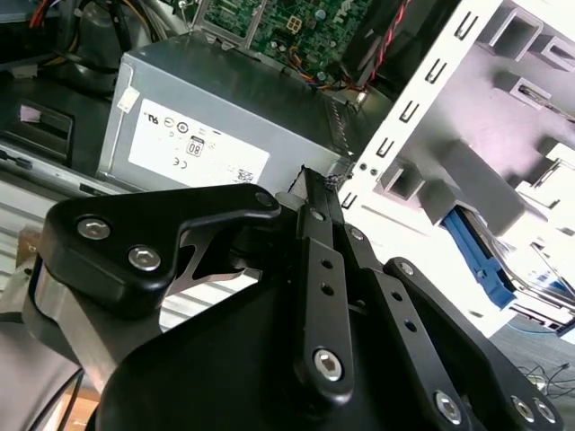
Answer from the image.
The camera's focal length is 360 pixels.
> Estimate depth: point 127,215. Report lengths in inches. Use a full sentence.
Point 127,215 is at a depth of 3.2 inches.
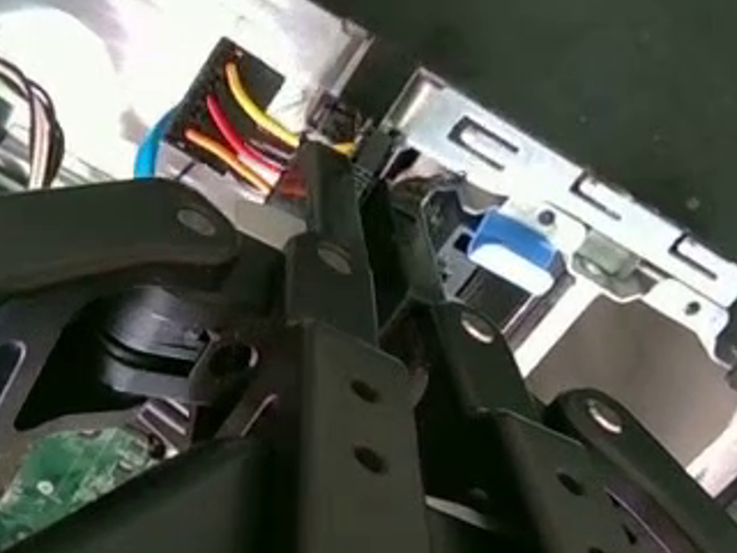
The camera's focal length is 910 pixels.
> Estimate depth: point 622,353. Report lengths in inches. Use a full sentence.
Point 622,353 is at a depth of 11.1 inches.
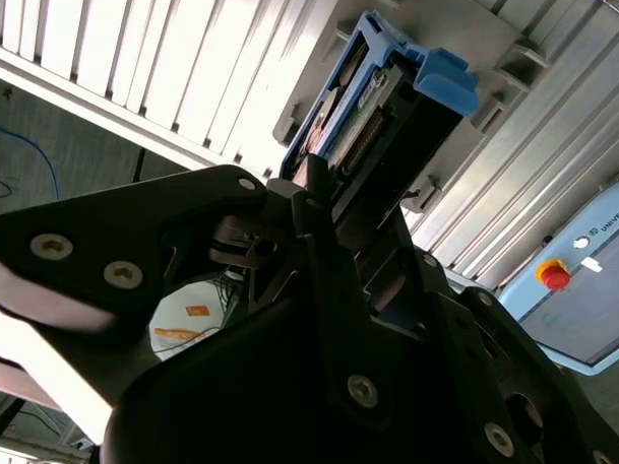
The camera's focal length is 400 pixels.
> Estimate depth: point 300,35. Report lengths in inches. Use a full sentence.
Point 300,35 is at a depth of 15.8 inches.
